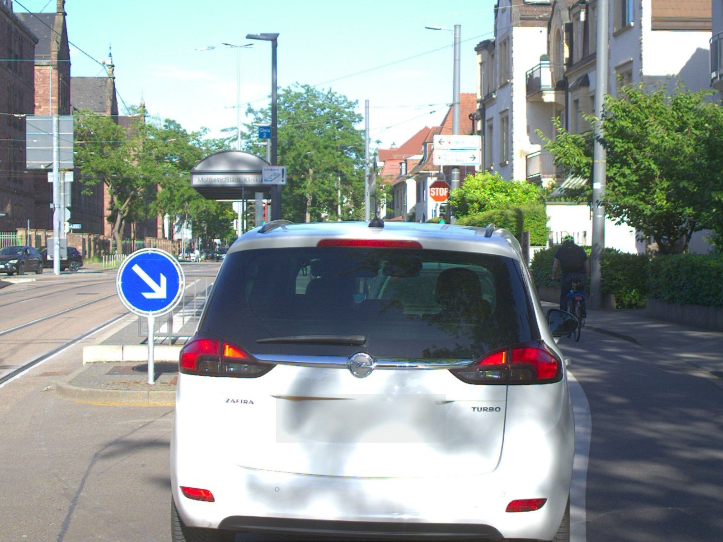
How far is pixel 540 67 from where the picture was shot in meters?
66.8

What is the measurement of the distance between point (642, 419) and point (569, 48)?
2102 inches

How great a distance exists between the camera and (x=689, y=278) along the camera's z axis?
2883 centimetres

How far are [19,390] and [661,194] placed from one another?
21.6 meters

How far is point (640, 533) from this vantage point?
8.53 meters

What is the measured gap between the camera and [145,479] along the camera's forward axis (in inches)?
394

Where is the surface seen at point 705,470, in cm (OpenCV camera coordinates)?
(245, 141, 1109)

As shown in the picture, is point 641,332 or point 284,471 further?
point 641,332

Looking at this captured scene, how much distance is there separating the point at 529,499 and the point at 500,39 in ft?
229

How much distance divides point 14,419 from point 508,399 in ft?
26.1

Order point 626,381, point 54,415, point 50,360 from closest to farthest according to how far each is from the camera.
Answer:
1. point 54,415
2. point 626,381
3. point 50,360

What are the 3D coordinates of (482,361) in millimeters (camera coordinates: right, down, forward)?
(500, 371, 6401)

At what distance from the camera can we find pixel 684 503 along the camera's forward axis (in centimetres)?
975

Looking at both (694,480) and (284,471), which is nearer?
(284,471)

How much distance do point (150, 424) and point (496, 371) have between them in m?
7.01

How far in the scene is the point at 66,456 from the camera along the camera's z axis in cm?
1113

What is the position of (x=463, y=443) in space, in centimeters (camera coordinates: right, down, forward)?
(42, 71, 640)

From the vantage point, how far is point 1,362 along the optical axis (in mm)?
19606

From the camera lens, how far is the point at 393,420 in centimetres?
649

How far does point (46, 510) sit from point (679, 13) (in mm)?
43606

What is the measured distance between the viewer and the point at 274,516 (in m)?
6.35

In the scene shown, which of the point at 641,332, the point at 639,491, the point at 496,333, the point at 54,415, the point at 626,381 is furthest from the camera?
the point at 641,332

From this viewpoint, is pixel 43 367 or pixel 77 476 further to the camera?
pixel 43 367
